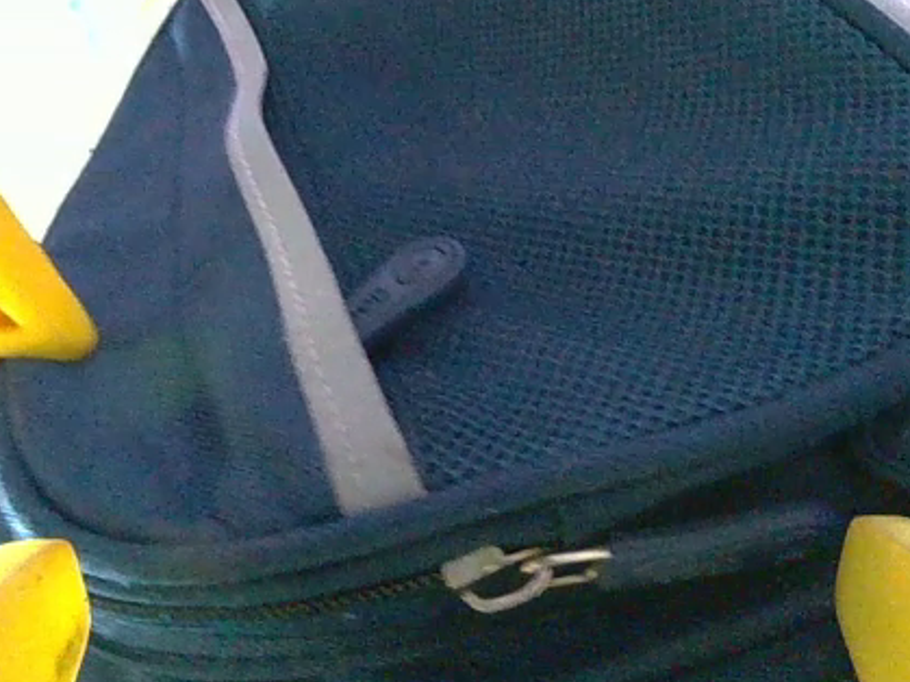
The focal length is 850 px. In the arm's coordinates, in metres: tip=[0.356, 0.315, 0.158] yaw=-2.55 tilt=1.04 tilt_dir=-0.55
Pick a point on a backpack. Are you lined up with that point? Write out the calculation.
Backpack: at (539, 257)
Spot straight below the gripper: (494, 573)
Error right in the image ≈ 0.000 m
Error up in the image ≈ 0.045 m
Image right, in the arm's axes = (cos(yaw), sin(yaw)) = (cos(-2.55), sin(-2.55)) = (-0.830, -0.558)
Image up, in the arm's axes = (-sin(yaw), cos(yaw)) = (0.558, -0.830)
Move = error right × image right + error up × image up = 0.000 × (-0.830, -0.558) + 0.045 × (0.558, -0.830) = (0.025, -0.037) m
Target = tip + move = (0.356, 0.315) + (0.025, -0.037) = (0.381, 0.278) m
Length of the move = √(0.025² + (-0.037)²) = 0.045 m
Lined up (within 0.02 m)? 0.045 ≥ 0.02, so no
